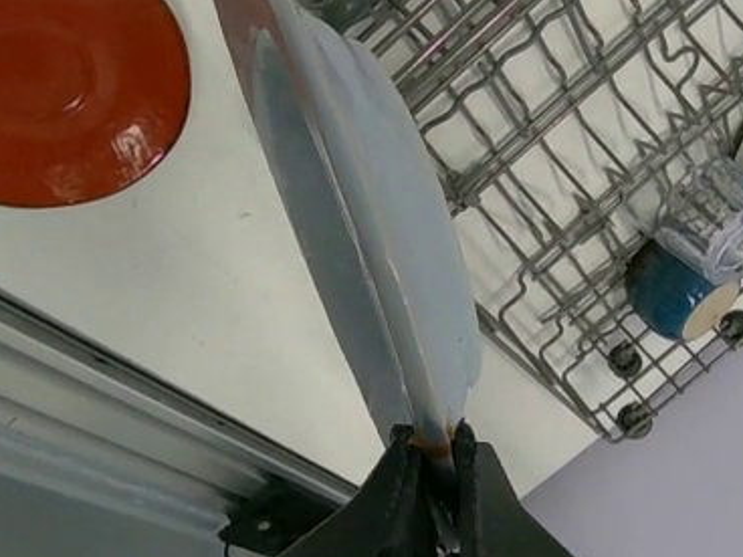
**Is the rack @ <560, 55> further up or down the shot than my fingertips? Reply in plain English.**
In the shot, the rack @ <560, 55> appears further up.

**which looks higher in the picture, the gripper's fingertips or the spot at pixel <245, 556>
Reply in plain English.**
In the picture, the gripper's fingertips appear higher than the spot at pixel <245, 556>.

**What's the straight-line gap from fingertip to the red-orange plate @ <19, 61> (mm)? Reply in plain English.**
About 278mm straight-line.

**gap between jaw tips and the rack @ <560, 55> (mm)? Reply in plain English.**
It's 379mm.

